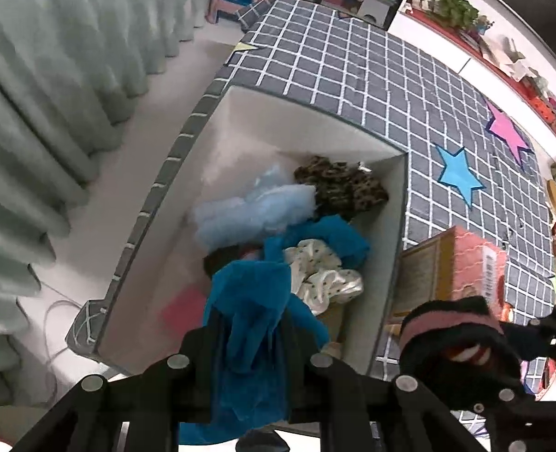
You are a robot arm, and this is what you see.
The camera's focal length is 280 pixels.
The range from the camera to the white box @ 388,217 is 27 cm.
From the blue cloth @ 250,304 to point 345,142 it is 25 cm.
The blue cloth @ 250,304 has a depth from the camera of 10 cm.
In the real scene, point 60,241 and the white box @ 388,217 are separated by 97 cm, point to point.
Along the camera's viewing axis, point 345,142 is 30 cm out.
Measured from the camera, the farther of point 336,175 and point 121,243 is point 121,243.
